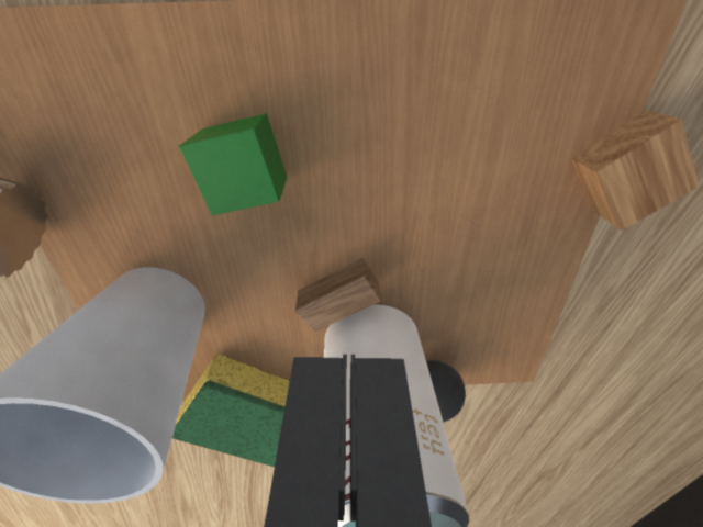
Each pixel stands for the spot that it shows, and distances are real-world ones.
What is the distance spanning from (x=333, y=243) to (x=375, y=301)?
4.3cm

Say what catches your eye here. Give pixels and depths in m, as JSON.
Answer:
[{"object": "block", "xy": [338, 295], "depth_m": 0.204}, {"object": "ball", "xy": [447, 389], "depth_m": 0.236}, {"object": "sponge", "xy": [234, 411], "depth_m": 0.245}, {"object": "cube", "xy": [236, 165], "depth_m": 0.148}, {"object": "cup", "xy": [108, 380], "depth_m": 0.140}]

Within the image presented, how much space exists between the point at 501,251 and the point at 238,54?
17.8 cm

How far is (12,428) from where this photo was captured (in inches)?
6.33

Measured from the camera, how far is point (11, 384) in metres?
0.13

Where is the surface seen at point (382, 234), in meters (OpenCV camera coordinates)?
(0.019, -0.017, 0.207)

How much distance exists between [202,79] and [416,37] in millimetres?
98

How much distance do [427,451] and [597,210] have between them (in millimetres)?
163

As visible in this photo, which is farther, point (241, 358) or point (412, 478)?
point (241, 358)

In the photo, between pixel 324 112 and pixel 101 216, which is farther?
pixel 101 216

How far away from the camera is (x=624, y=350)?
10.83 inches

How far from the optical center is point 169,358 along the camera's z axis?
6.77 inches

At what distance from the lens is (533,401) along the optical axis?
0.31m

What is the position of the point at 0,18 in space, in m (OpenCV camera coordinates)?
(-0.144, -0.101, 0.143)

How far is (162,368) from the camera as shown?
164 millimetres

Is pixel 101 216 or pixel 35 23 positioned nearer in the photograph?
pixel 35 23

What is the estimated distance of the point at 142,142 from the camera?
0.566 feet

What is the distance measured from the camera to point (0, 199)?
15.7cm
